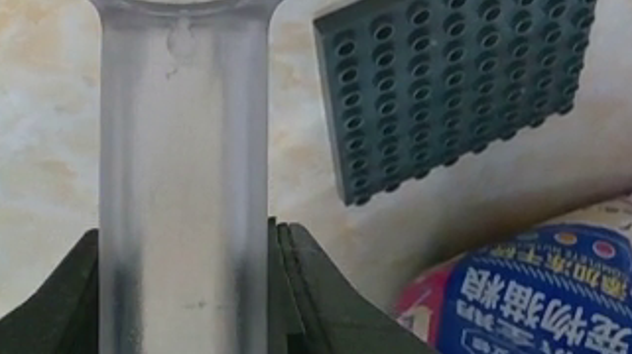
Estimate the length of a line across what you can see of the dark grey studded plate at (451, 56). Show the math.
True size ≈ 12.7 cm
Edges: (328, 116), (598, 0)
Size in the image = sqrt((598 - 328)^2 + (116 - 0)^2) = 294 px
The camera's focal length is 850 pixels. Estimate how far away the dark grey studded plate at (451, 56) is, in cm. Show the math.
Distance = focal length * true size / size in the image = 850 * 12.7 / 294 = 36.7 cm
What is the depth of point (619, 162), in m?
0.52
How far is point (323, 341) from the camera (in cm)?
9.5
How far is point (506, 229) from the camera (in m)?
0.54
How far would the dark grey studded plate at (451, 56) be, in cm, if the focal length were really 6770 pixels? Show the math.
Distance = focal length * true size / size in the image = 6770 * 12.7 / 294 = 292.4 cm
